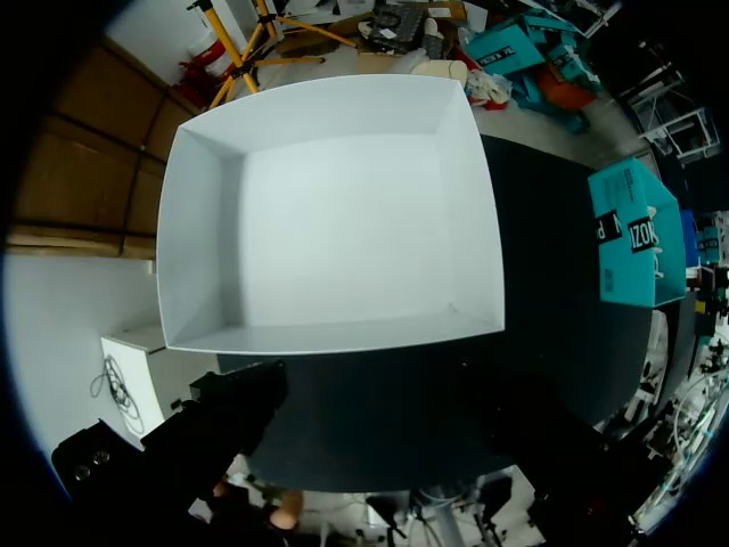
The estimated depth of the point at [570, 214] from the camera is 347 millimetres.
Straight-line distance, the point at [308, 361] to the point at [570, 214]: 557 millimetres.
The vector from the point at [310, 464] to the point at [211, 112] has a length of 593 millimetres.
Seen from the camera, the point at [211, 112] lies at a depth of 202 millimetres.
